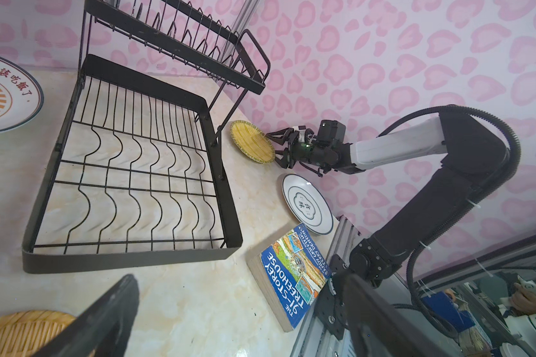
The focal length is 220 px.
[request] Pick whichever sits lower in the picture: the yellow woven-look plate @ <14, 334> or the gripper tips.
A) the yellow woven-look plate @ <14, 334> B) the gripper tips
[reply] A
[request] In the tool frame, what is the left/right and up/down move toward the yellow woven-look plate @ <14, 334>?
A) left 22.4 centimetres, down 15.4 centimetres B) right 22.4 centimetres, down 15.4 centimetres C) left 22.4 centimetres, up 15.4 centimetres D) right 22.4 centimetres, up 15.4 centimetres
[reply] A
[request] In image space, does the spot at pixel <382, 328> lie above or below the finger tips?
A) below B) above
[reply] A
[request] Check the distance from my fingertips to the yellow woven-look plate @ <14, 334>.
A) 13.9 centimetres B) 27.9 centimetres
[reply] B
